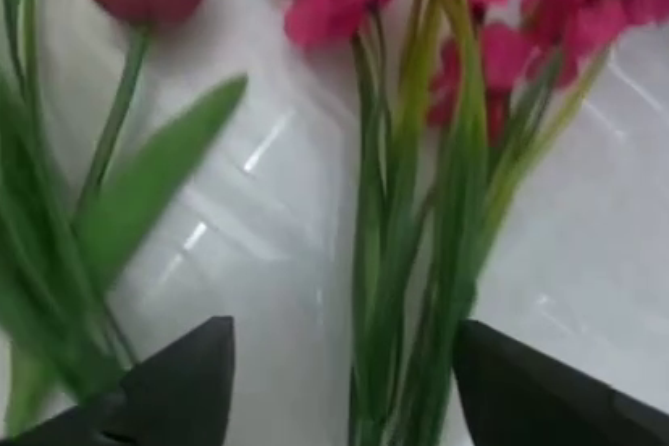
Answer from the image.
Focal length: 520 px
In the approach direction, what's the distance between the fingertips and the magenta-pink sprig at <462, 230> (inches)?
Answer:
0.7 in
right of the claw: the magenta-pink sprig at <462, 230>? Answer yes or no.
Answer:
yes
